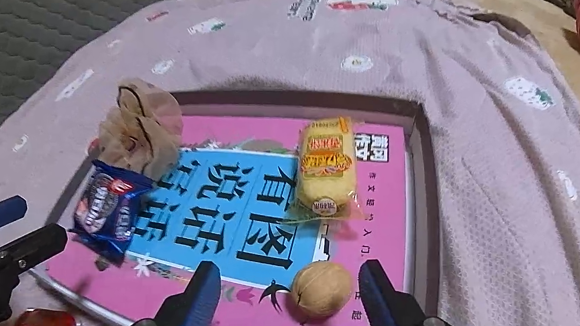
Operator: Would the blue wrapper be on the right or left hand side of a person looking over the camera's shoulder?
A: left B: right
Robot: A
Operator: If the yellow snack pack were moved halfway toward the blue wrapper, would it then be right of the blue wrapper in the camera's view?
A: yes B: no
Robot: A
